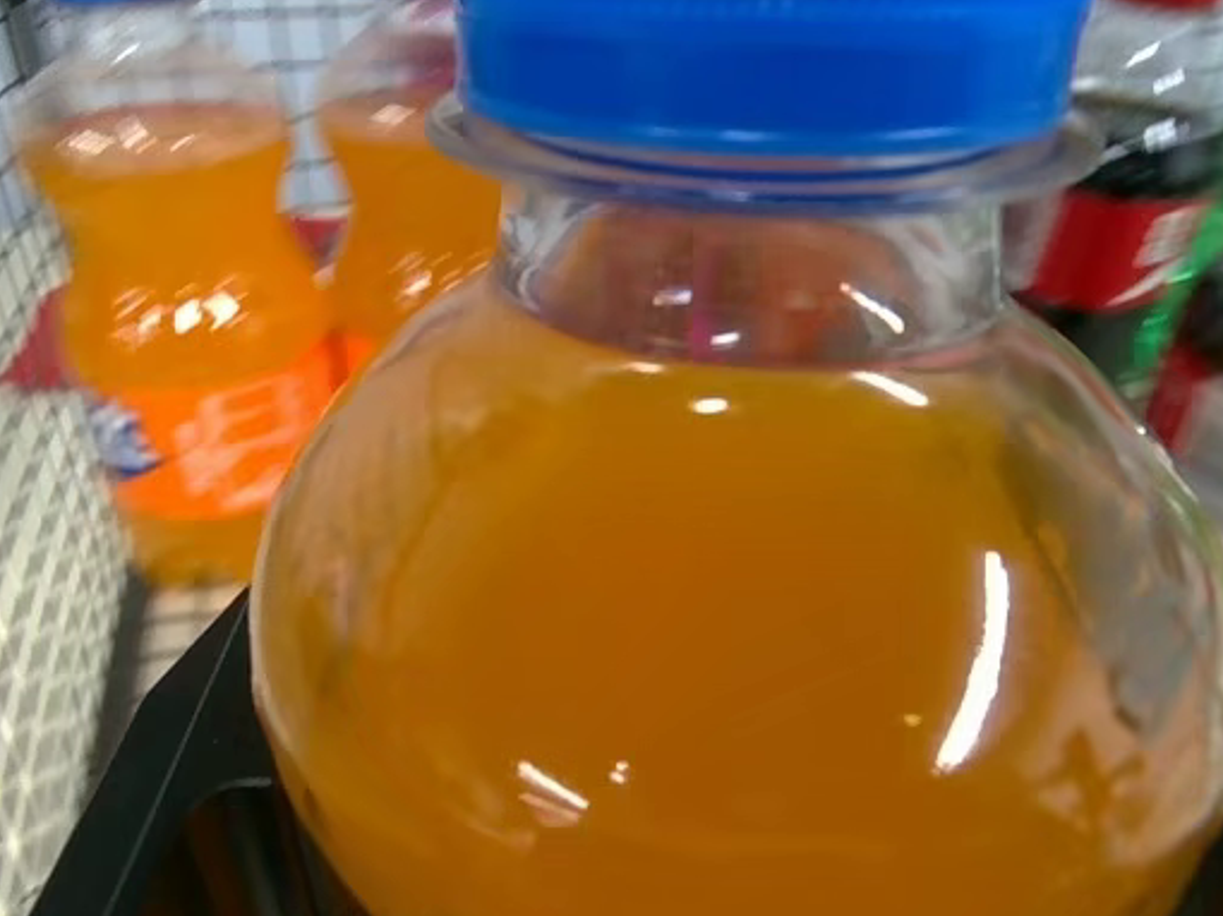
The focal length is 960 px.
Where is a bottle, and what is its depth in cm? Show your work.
Pixel: (154, 142)
Opposite edges: (74, 263), (279, 216)
Size in the image = sqrt((279 - 74)^2 + (263 - 216)^2) = 210 px
Real size: about 4.6 cm
Distance from the camera = focal length * real size / size in the image = 960 * 4.6 / 210 = 21.0 cm
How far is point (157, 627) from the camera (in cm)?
24.4
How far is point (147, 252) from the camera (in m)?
0.207
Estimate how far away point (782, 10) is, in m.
0.051
